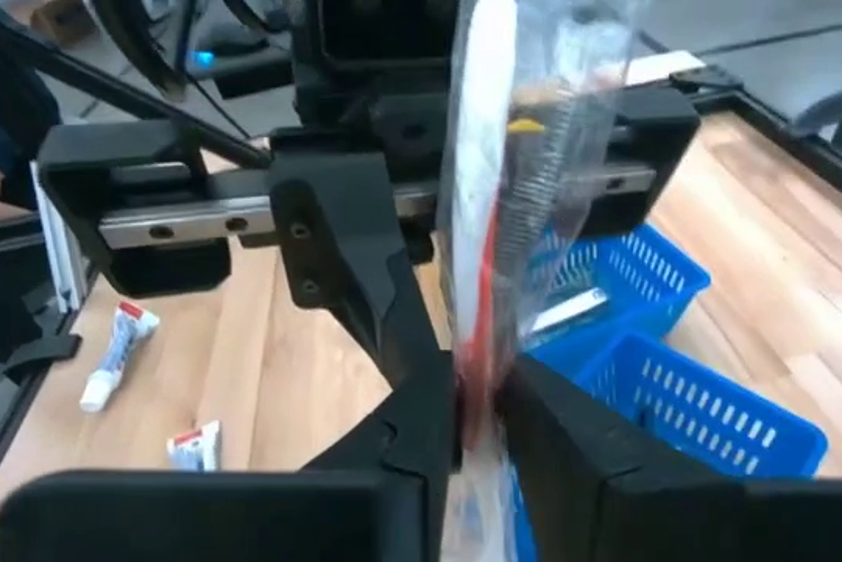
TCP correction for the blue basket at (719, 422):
15 centimetres to the right, then 12 centimetres down
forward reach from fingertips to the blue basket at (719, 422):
14 centimetres
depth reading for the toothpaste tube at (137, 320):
44 centimetres
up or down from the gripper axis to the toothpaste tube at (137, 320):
down
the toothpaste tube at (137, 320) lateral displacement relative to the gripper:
28 centimetres to the left
